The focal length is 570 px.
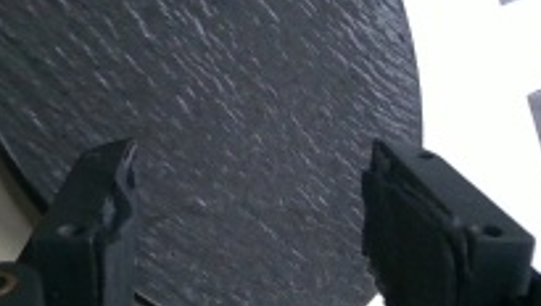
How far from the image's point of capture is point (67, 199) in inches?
3.09

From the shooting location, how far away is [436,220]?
0.268 ft

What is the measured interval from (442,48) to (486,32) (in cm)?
10.1

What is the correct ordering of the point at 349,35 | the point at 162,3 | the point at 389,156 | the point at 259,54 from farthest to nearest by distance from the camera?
the point at 349,35, the point at 259,54, the point at 162,3, the point at 389,156

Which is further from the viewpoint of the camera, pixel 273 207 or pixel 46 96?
pixel 273 207

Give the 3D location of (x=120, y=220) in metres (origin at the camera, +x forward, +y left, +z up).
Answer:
(0.081, 0.022, -0.010)

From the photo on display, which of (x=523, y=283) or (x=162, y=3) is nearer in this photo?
(x=523, y=283)

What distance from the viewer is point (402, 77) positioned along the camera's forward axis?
25.5 centimetres

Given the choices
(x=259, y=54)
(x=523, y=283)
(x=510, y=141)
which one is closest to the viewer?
(x=523, y=283)

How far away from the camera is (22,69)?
11.7 centimetres

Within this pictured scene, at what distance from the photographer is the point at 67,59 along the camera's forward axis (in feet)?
0.43

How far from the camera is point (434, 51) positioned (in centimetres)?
35.1

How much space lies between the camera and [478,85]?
1.314ft

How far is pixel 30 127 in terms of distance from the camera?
0.11m

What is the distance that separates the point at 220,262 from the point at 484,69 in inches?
12.70

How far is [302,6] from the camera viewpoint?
22.4 centimetres

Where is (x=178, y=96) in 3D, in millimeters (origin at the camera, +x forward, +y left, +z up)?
(163, 27, 16)

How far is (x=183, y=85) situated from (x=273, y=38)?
5.2 centimetres

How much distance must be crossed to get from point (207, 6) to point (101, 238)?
12.6 centimetres

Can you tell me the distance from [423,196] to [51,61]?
86 millimetres

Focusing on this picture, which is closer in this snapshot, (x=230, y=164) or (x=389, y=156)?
(x=389, y=156)

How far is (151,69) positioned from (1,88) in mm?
53

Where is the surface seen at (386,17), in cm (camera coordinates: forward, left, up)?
(25.7, -5.0, 5.9)
